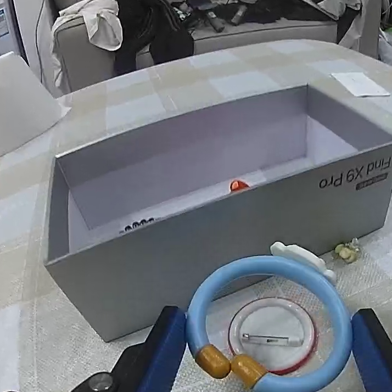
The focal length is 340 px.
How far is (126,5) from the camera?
1164 mm

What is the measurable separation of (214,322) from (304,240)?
0.064 meters

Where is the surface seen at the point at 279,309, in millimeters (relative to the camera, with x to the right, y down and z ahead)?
(40, 55, 155)

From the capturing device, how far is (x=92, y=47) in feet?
3.414

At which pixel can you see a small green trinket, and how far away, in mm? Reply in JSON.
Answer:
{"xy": [346, 250], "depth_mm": 175}

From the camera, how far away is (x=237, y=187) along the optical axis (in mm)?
201

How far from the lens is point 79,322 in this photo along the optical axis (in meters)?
0.179

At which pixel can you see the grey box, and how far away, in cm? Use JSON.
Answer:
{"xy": [222, 210], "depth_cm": 14.0}

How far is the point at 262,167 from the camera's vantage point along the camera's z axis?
0.257 m

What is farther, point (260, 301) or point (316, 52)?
point (316, 52)

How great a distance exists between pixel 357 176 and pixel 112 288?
0.424ft

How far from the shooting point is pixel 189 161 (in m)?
0.235

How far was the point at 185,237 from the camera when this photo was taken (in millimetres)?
142

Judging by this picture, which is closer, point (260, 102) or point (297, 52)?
point (260, 102)

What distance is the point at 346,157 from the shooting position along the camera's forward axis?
0.146 meters

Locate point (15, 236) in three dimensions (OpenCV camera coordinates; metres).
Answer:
(-0.155, 0.029, 0.257)

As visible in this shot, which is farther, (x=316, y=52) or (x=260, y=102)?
(x=316, y=52)

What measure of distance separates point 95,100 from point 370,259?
0.432 m

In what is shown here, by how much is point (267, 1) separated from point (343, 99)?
1.132 metres

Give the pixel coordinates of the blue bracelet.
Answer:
(267,325)
